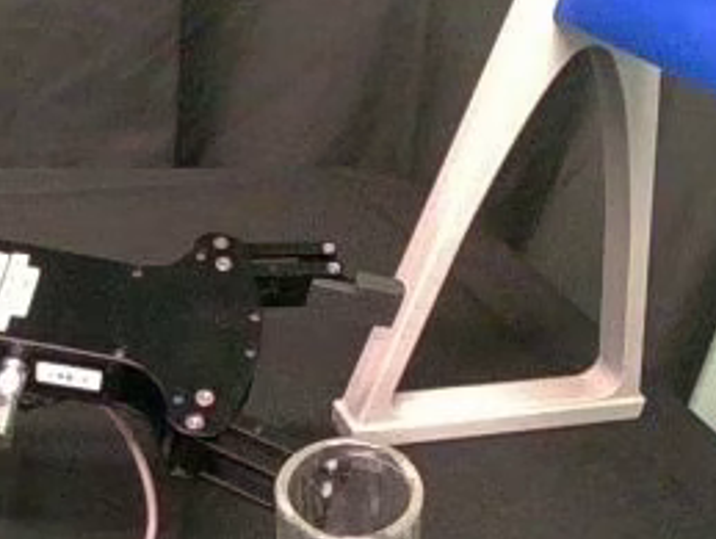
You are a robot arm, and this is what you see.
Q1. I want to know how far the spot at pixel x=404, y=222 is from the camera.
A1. 30.9 inches from the camera.

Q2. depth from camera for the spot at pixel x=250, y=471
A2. About 13.3 inches.

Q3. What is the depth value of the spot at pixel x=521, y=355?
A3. Its depth is about 24.7 inches.

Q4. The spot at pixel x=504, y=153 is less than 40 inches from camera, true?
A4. Yes.

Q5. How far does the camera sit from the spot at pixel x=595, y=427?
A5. 22.3 inches, roughly.

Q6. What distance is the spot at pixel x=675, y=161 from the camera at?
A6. 35.3 inches or so.

